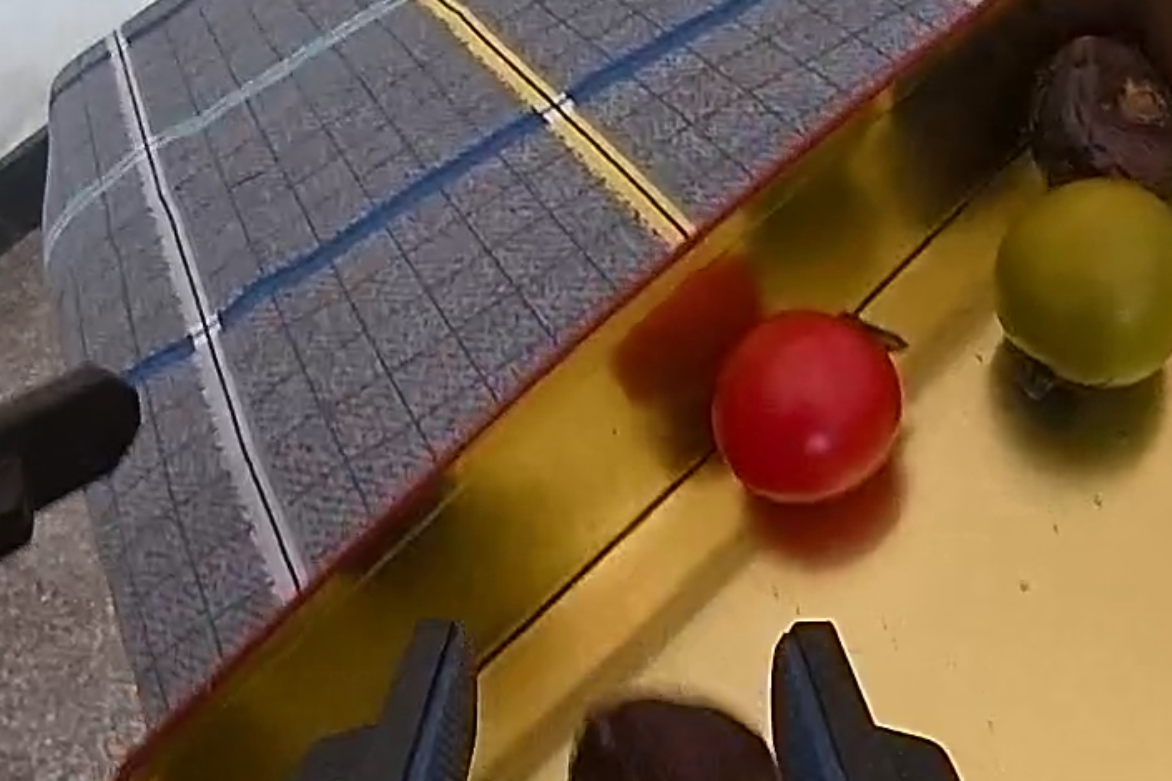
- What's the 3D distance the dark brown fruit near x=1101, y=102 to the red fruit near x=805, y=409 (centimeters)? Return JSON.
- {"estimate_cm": 8.8}
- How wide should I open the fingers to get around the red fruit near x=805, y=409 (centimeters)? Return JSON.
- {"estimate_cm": 3.1}
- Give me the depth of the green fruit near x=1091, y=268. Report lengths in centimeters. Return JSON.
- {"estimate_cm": 15.3}
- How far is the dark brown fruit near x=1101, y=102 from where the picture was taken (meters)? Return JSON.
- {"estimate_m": 0.175}
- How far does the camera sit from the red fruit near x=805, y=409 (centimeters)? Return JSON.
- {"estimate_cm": 15.8}
